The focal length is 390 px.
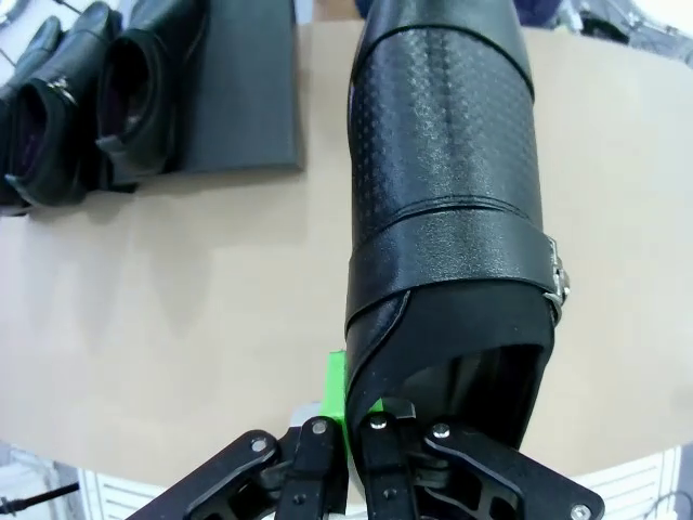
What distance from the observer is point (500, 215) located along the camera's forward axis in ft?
0.339

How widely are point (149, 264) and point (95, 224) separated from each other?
11.1cm

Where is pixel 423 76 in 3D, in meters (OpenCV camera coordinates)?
(0.023, -0.061, 0.113)

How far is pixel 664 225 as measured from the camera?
39.7cm

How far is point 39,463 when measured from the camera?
1167 mm

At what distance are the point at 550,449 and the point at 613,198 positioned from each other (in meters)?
0.306

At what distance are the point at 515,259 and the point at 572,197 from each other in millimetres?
387

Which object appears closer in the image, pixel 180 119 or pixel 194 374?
pixel 180 119

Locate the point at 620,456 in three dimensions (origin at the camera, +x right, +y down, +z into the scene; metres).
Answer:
(0.320, 0.223, 0.350)

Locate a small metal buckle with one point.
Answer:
(558, 285)

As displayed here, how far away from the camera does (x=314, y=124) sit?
440mm

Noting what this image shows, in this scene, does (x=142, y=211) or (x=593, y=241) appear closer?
(x=593, y=241)

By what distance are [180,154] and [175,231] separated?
0.097m

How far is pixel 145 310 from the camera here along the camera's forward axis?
16.16 inches

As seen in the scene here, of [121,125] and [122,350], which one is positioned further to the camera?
[122,350]

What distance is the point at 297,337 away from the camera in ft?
1.303

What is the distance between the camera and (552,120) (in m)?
0.428

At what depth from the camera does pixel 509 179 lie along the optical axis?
0.109m
